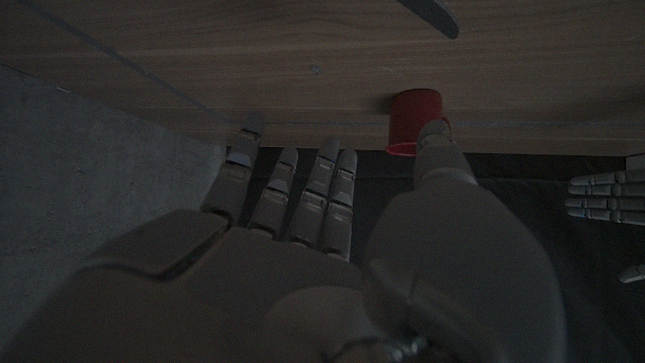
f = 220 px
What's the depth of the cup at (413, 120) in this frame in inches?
13.5 inches

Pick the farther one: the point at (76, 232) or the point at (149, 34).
the point at (76, 232)

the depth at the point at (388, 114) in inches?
17.5 inches

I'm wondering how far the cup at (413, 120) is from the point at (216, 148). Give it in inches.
29.4 inches

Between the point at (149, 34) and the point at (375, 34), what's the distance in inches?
10.1 inches

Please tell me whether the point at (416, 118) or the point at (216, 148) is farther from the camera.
the point at (216, 148)

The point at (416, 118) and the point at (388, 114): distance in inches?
4.4 inches

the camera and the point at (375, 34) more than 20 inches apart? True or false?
false

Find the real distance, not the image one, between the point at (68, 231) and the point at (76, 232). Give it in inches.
0.5 inches

